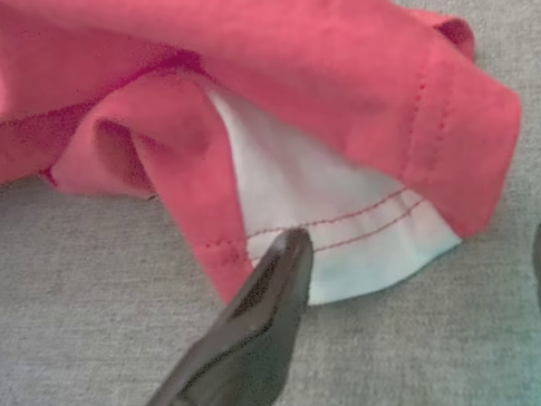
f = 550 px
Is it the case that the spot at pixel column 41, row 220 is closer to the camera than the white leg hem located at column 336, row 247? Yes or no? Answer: no
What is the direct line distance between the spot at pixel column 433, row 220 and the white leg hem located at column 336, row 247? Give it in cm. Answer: approx. 2.2 centimetres
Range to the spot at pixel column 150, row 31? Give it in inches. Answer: approx. 4.6 inches
